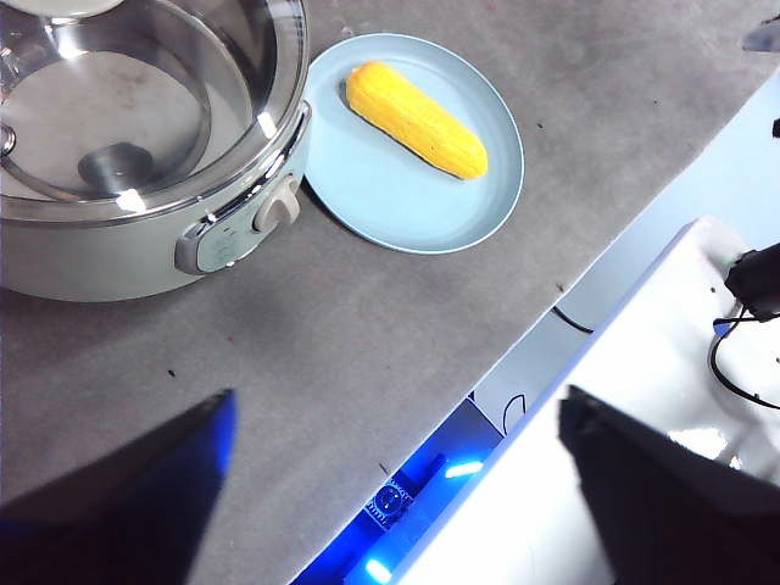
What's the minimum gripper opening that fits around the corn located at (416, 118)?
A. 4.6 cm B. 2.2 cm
A.
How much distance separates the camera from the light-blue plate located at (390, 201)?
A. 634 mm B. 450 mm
B.
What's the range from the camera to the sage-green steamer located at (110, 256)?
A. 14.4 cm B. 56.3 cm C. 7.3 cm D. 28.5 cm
D.
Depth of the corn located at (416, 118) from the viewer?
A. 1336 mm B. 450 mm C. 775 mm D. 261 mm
B.
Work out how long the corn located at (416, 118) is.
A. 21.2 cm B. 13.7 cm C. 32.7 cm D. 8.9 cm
B.
